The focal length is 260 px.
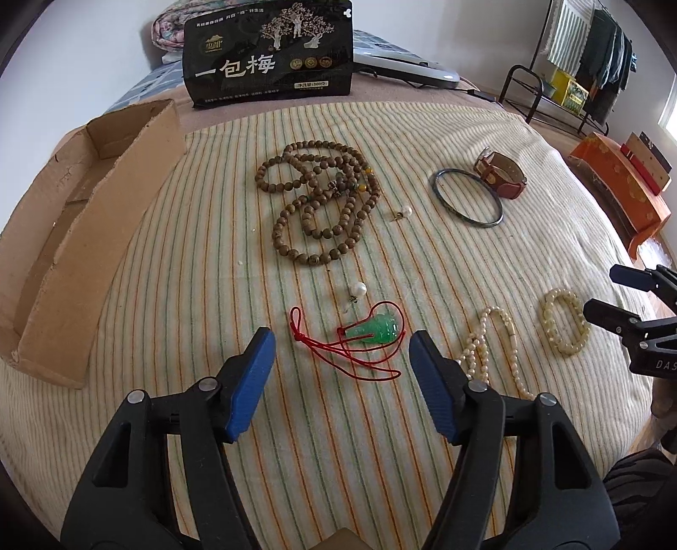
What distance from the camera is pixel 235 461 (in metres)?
0.095

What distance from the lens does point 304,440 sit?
0.347ft

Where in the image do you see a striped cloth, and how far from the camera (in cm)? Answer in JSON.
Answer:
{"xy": [321, 456], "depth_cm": 10.2}

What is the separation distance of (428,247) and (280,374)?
123 millimetres

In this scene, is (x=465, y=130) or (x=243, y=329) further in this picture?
(x=465, y=130)

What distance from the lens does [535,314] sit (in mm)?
149

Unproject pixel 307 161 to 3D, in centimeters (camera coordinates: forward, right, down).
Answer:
(21.2, -2.8, -9.2)

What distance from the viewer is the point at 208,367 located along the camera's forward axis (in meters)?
0.120

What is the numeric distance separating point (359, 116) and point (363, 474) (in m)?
0.327

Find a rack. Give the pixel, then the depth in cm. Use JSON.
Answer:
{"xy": [535, 105], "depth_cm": 109.3}

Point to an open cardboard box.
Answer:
[63, 236]

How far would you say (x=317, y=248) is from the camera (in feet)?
0.537

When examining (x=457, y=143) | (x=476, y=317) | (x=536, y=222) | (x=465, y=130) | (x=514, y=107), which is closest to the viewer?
(x=476, y=317)

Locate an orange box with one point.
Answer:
[622, 190]

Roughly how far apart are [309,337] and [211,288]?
0.067 metres

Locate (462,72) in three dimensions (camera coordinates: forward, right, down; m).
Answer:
(1.369, 0.916, -1.443)

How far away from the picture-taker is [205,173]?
0.200 m

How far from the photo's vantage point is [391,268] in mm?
160

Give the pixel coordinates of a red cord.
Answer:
(375, 332)

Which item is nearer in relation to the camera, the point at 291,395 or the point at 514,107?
the point at 291,395

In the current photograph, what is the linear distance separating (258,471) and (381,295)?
0.393ft

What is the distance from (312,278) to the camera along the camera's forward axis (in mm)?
152

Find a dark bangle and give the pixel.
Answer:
[467, 196]
